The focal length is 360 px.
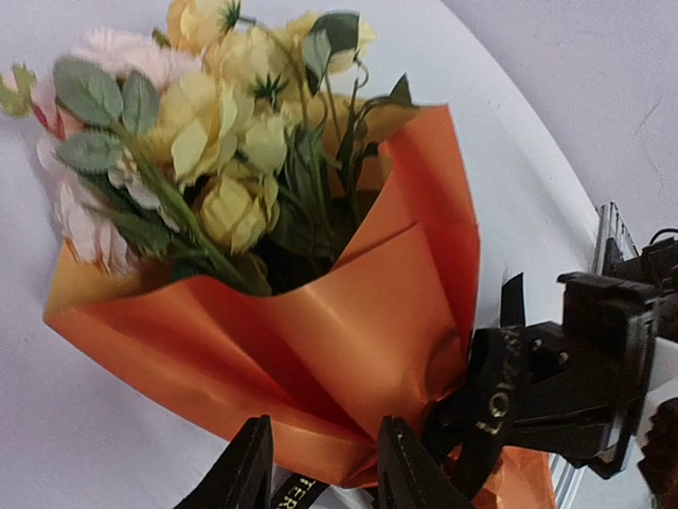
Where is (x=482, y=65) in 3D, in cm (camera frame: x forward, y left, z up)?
(49.0, -24.3, 29.0)

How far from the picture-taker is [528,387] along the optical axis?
123 millimetres

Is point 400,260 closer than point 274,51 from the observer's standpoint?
Yes

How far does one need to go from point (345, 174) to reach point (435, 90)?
26.0cm

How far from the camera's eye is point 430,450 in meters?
0.13

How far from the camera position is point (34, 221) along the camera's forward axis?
15.6 cm

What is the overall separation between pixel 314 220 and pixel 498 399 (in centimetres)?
12.3

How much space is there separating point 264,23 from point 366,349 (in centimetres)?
30.6

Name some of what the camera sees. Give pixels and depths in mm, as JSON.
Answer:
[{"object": "paper", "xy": [350, 339], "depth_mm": 122}]

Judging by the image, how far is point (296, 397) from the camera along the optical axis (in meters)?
0.14

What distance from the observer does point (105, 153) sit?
0.429ft

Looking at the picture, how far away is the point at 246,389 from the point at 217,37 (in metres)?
0.18

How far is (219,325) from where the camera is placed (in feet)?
0.45

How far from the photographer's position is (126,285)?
0.531ft

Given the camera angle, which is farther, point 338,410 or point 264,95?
point 264,95

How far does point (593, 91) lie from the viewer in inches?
18.41

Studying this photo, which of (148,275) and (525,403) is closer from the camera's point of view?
(525,403)

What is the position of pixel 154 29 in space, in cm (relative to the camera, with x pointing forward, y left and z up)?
(23.2, 14.3, 17.7)
